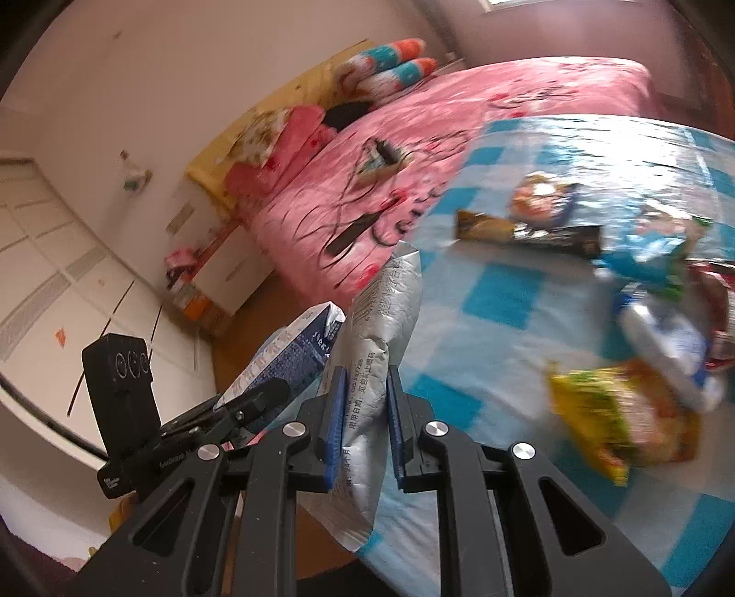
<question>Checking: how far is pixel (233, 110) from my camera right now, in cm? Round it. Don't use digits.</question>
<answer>one hundred fifty-four centimetres</answer>
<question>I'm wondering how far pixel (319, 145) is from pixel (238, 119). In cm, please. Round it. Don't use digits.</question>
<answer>seventy-five centimetres</answer>
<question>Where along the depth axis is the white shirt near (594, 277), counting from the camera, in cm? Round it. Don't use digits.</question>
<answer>no white shirt in view</answer>
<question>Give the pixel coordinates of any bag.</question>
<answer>(372, 368)</answer>
